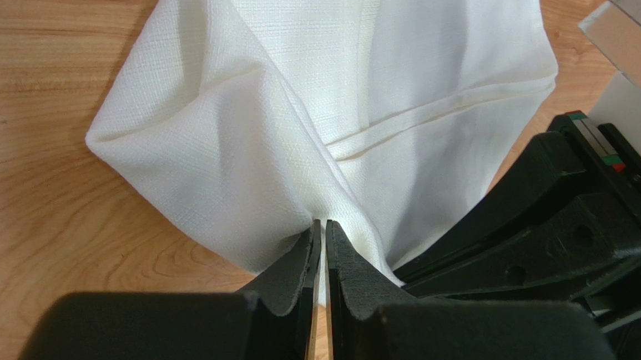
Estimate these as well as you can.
Looking through the camera, the napkin near (364, 82) is about 17.2cm away.
Pixel (279, 281) is at a depth of 8.6cm.
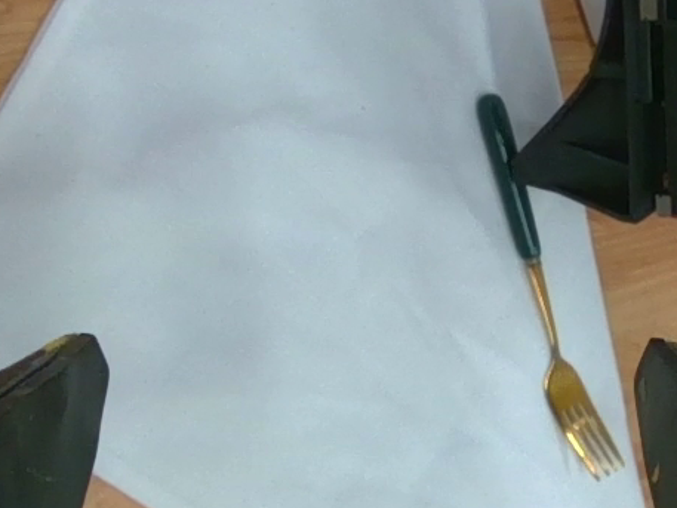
Looking through the camera, the fork near (548, 298) is about 47.7cm away.
Pixel (565, 89) is at a depth of 49.6cm.
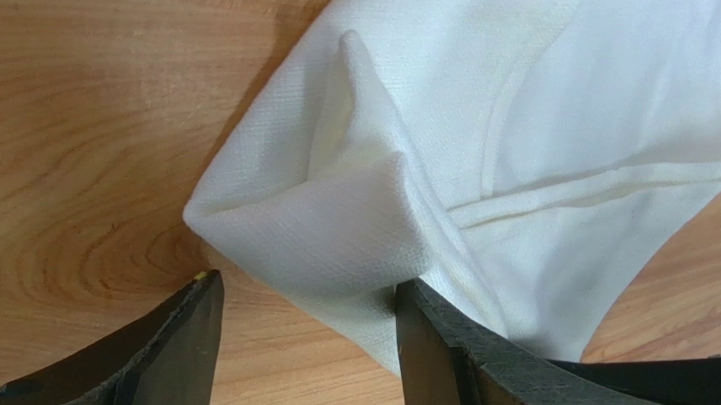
Looking through the camera, the large cream-white square cloth napkin near (536, 85) is about 20.5cm away.
Pixel (487, 52) is at a depth of 18.1cm.
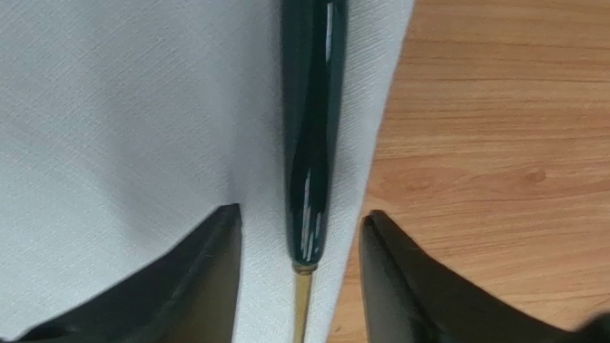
Looking through the camera, the fork near (313, 120) is about 13.7cm away.
Pixel (198, 325) is at a depth of 9.3cm.
